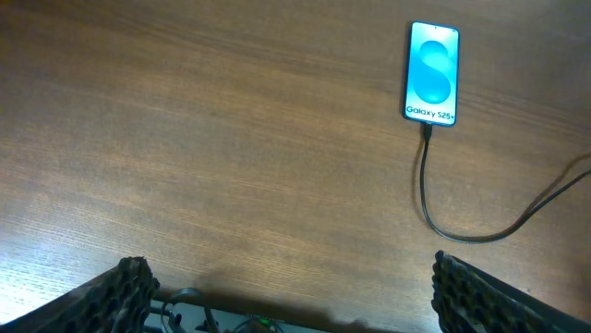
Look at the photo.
**Checking: how far is the phone from my camera right now in mm? A rough figure will do. Spell it out.**
four hundred thirty-nine millimetres

**Estimate the phone's real width, not how big it looks in the image. (in mm) A rough figure will do. Spell it out.**
seventy-three millimetres

